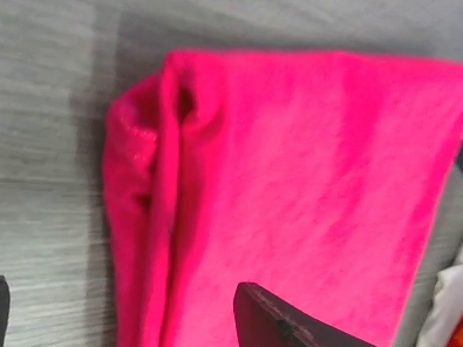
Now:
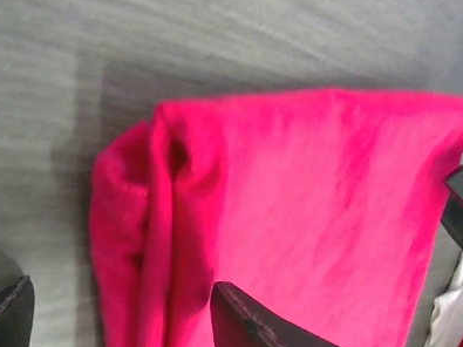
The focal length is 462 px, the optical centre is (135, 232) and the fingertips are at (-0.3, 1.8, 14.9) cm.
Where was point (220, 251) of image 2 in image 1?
[222, 198]
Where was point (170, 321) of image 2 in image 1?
[174, 260]
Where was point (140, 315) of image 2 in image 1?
[146, 251]
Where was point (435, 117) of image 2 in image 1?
[441, 85]
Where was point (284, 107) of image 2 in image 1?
[289, 65]
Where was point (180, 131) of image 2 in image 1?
[187, 80]
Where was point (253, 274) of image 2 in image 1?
[254, 225]
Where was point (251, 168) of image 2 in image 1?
[254, 121]
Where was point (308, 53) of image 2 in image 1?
[318, 16]
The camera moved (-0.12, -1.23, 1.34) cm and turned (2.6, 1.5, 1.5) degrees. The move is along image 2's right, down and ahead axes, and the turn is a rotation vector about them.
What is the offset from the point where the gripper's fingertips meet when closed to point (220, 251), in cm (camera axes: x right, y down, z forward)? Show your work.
In image 1: (222, 198)
Lens distortion: small
Without the rotation = (222, 198) rotated by (-2.6, -1.5, -1.5) degrees = (209, 217)
Parallax in y = 217 - 251 = -34 px
Pixels from centre = 217 - 232 = -15 px
Depth = (focal length · move down - pixels from centre · move ahead) / parallax = (462 · (-1.23) - (-15) · 1.34) / (-34) = (-568.26 - (-20.1)) / (-34) = -548.16 / (-34) = 16.1 cm
Right of the camera = (x - centre x) · depth / focal length = (220 - 135) · 16.1 / 462 = 3.0 cm
Down from the camera = (y - centre y) · depth / focal length = (251 - 232) · 16.1 / 462 = 0.7 cm
From the fingertips = (right, down, depth) - fingertips = (3.0, 0.7, 16.1) - (-0.3, 1.8, 14.9) = (3.3, -1.1, 1.2) cm
Between the fingers? no
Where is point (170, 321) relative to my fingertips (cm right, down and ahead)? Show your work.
In image 1: (174, 260)
Lens distortion: small
Without the rotation = (174, 260) rotated by (-2.6, -1.5, -1.5) degrees = (163, 280)
Parallax in y = 280 - 321 = -41 px
Pixels from centre = 280 - 232 = 48 px
Depth = (focal length · move down - pixels from centre · move ahead) / parallax = (462 · (-1.23) - 48 · 1.34) / (-41) = (-568.26 - 64.32) / (-41) = -632.58 / (-41) = 15.4 cm
Right of the camera = (x - centre x) · depth / focal length = (170 - 135) · 15.4 / 462 = 1.2 cm
Down from the camera = (y - centre y) · depth / focal length = (321 - 232) · 15.4 / 462 = 3.0 cm
From the fingertips = (right, down, depth) - fingertips = (1.2, 3.0, 15.4) - (-0.3, 1.8, 14.9) = (1.5, 1.2, 0.5) cm
Between the fingers? maybe
